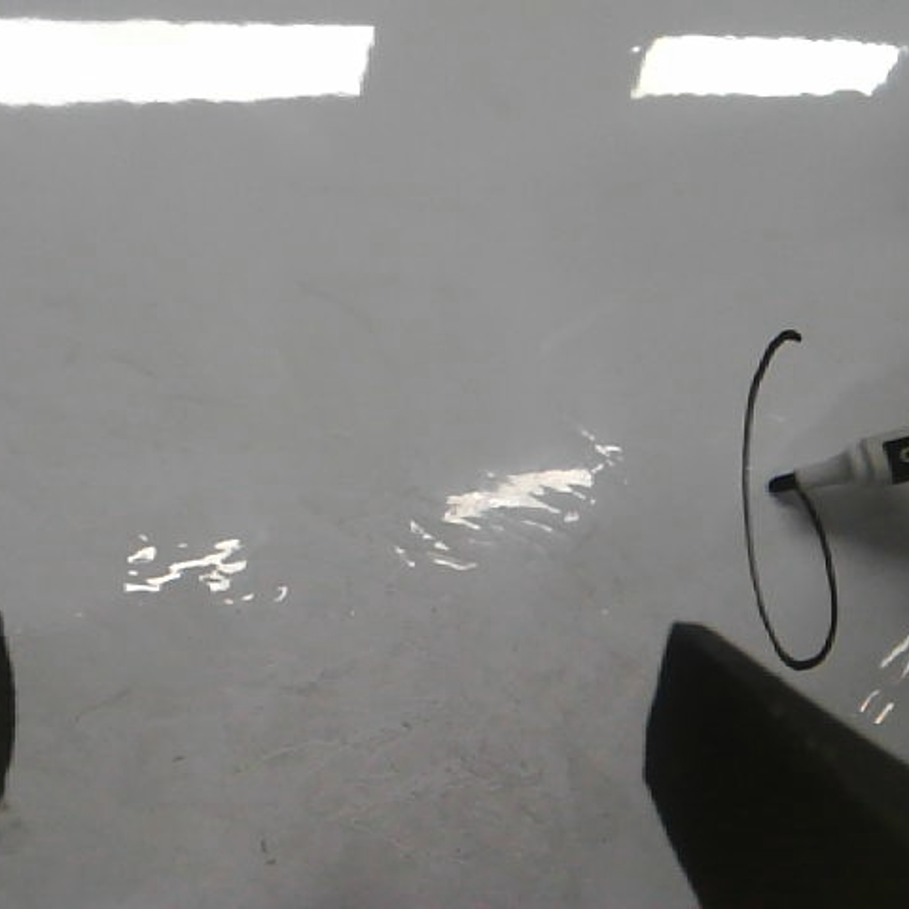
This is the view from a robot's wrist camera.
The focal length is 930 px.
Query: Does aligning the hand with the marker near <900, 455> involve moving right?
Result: yes
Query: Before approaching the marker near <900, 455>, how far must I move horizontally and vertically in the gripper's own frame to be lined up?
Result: The gripper should go 150 millimetres right and 25 millimetres down.
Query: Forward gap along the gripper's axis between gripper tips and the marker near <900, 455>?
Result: Close to 130 millimetres.
